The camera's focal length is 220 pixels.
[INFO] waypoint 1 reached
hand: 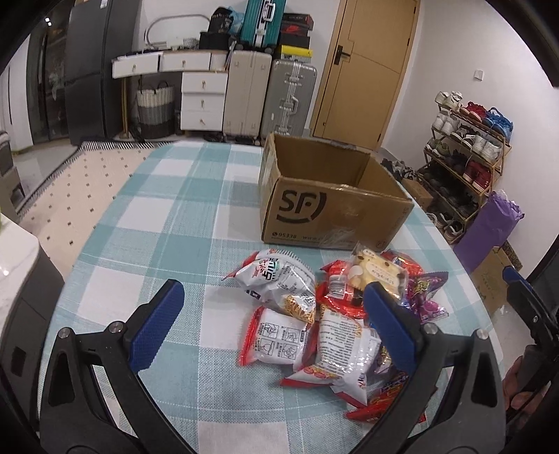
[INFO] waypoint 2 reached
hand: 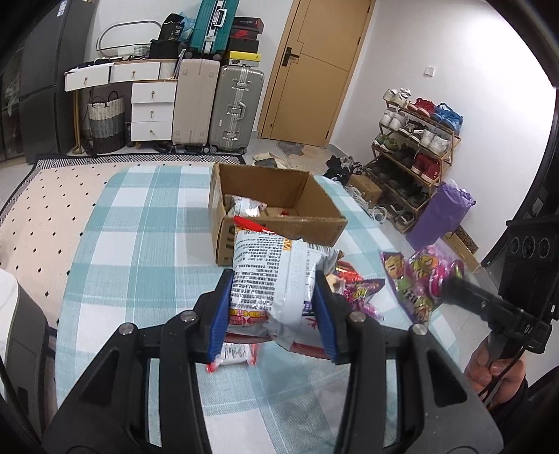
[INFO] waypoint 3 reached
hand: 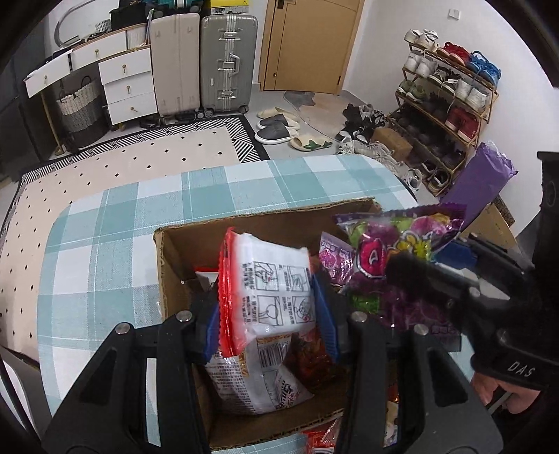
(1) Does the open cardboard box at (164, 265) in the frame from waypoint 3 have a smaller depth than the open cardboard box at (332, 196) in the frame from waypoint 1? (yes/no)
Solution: Yes.
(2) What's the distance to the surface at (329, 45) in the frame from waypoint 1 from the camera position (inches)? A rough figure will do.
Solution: 61 inches.
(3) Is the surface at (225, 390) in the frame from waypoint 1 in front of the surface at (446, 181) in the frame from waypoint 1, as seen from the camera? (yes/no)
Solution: Yes.
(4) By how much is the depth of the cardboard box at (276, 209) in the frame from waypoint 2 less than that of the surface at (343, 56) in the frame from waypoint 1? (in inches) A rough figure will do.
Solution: 45 inches.
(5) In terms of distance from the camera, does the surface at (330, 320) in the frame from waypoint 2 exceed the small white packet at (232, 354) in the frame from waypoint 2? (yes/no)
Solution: No.
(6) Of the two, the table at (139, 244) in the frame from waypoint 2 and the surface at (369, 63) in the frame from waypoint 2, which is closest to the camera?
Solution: The table at (139, 244) in the frame from waypoint 2.
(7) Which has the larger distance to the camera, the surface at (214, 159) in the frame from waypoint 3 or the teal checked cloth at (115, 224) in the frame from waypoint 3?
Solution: The surface at (214, 159) in the frame from waypoint 3.
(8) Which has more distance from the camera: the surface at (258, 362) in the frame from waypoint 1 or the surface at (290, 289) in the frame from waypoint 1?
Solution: The surface at (290, 289) in the frame from waypoint 1.
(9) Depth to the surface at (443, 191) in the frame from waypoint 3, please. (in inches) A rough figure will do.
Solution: 45 inches.
